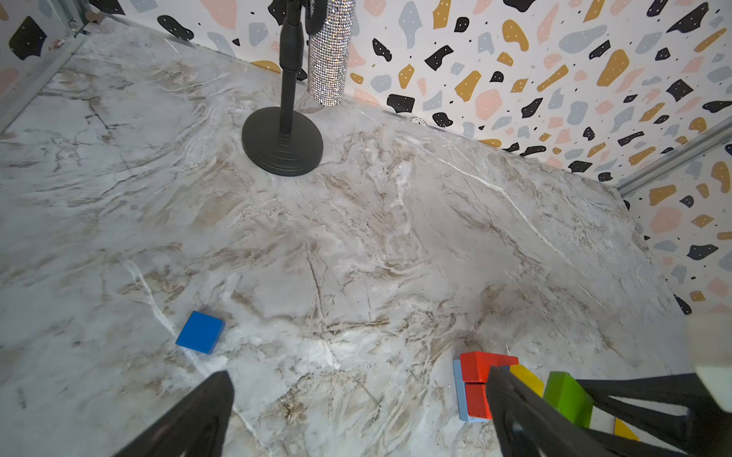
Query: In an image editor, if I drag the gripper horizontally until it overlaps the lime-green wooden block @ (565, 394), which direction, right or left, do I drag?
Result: Right.
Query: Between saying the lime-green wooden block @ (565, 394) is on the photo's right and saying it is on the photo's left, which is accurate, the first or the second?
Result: The first.
